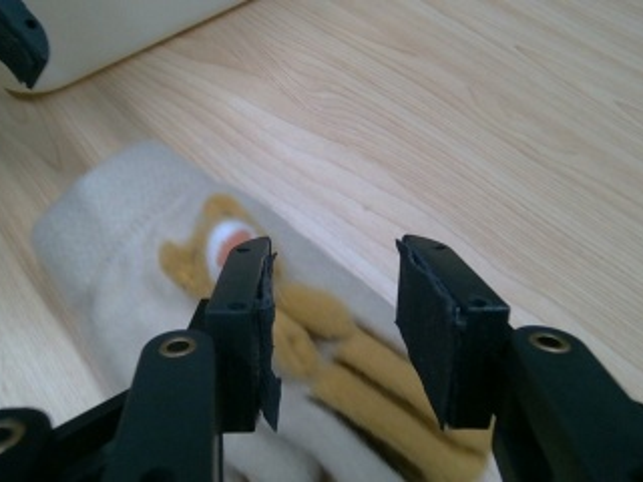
How far do you reckon point (x=71, y=213) is from point (x=443, y=300)? (in m) -> Close to 0.163 m.
What is the depth value of point (x=523, y=444)? (in m) -> Somewhere near 0.067 m.
What's the range from the camera to point (x=358, y=229)? (in m) -> 0.226 m.
